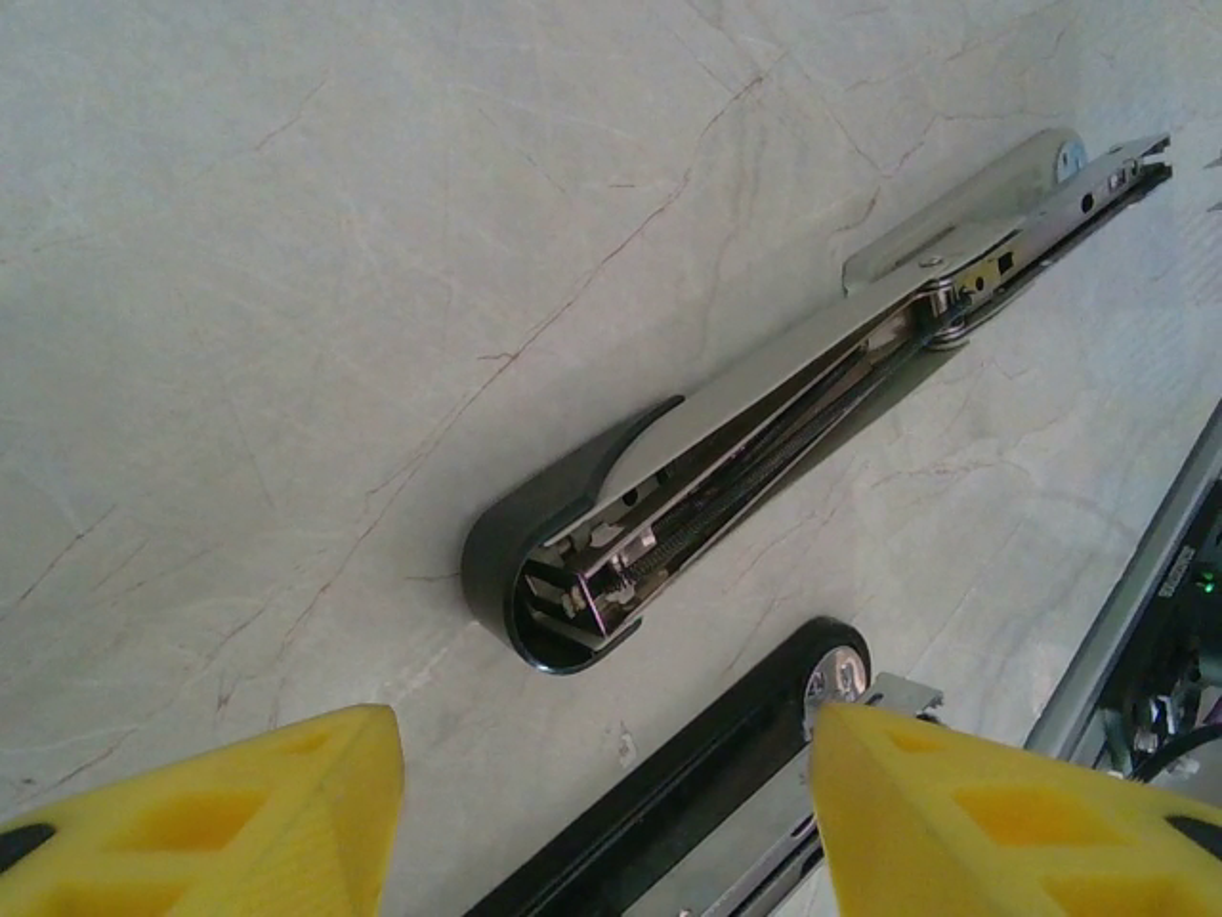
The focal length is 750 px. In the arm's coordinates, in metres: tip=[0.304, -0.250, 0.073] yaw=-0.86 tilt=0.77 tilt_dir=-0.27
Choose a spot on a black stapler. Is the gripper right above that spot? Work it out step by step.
Black stapler: at (707, 767)
Going straight down, the gripper lands at: (414, 642)
Error right in the image ≈ 0.070 m
Error up in the image ≈ -0.043 m
Image right, in the arm's axes = (cos(yaw), sin(yaw)) = (cos(-0.86), sin(-0.86)) = (0.652, -0.758)
Image up, in the arm's axes = (-sin(yaw), cos(yaw)) = (0.758, 0.652)
Move = error right × image right + error up × image up = 0.070 × (0.652, -0.758) + (-0.043) × (0.758, 0.652) = (0.013, -0.081) m
Target = tip + move = (0.304, -0.250) + (0.013, -0.081) = (0.317, -0.331) m
Distance to move = √(0.013² + (-0.081)²) = 0.082 m
Lined up (within 0.02 m)? 0.082 ≥ 0.02, so no
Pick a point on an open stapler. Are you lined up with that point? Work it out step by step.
Open stapler: at (764, 440)
Going straight down, the gripper lands at: (414, 642)
Error right in the image ≈ 0.065 m
Error up in the image ≈ 0.035 m
Image right, in the arm's axes = (cos(yaw), sin(yaw)) = (cos(-0.86), sin(-0.86)) = (0.652, -0.758)
Image up, in the arm's axes = (-sin(yaw), cos(yaw)) = (0.758, 0.652)
Move = error right × image right + error up × image up = 0.065 × (0.652, -0.758) + 0.035 × (0.758, 0.652) = (0.069, -0.026) m
Target = tip + move = (0.304, -0.250) + (0.069, -0.026) = (0.373, -0.276) m
Distance to move = √(0.069² + (-0.026)²) = 0.074 m
Lined up (within 0.02 m)? 0.074 ≥ 0.02, so no
